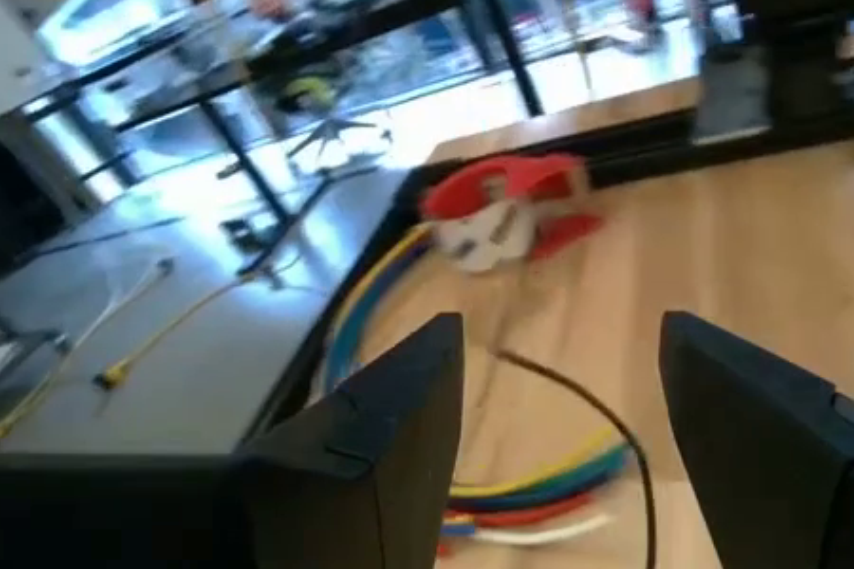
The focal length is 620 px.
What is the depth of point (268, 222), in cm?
298.5
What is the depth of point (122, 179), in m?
4.164
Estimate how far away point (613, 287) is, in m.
0.414
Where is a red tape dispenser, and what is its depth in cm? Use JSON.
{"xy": [505, 211], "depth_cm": 46.2}
